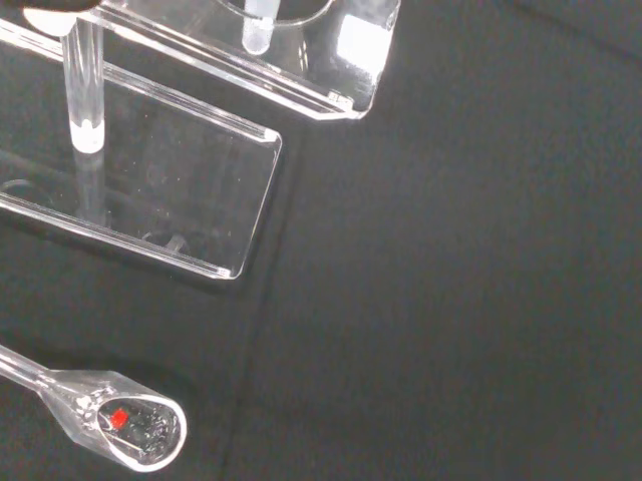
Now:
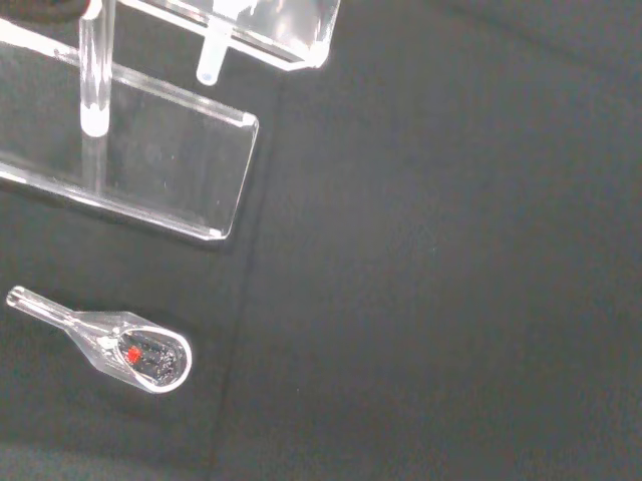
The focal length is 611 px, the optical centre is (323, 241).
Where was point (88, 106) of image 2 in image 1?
[79, 124]
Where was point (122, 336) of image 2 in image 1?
[105, 402]
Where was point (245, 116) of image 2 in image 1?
[266, 132]
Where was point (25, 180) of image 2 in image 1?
[2, 204]
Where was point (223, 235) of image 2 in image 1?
[233, 275]
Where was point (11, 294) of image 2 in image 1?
out of view
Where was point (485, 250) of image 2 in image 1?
[537, 296]
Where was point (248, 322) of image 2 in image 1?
[256, 379]
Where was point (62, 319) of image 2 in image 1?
[34, 379]
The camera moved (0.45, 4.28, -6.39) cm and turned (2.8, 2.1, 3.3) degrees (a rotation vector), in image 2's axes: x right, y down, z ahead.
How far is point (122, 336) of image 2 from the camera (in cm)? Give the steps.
Same point in image 1: (105, 402)
Lens distortion: small
With the camera's turn undone = (105, 402) rotated by (-2.8, -2.1, -3.3) degrees = (87, 450)
Disparity in y = 450 - 336 = 114 px
Pixels from centre = 450 - 241 = 209 px
Depth = (focal length * move down - pixels from centre * move ahead) / disparity = (611 * 4.28 - 209 * (-6.39)) / 114 = (2615.08 - (-1335.51)) / 114 = 3950.59 / 114 = 34.7 cm
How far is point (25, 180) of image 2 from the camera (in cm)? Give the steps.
Same point in image 1: (2, 204)
Lens distortion: small
With the camera's turn undone = (2, 204) rotated by (-2.8, -2.1, -3.3) degrees = (-28, 253)
Disparity in y = 253 - 180 = 73 px
Pixels from centre = 253 - 241 = 12 px
Depth = (focal length * move down - pixels from centre * move ahead) / disparity = (611 * 4.28 - 12 * (-6.39)) / 73 = (2615.08 - (-76.68)) / 73 = 2691.76 / 73 = 36.9 cm
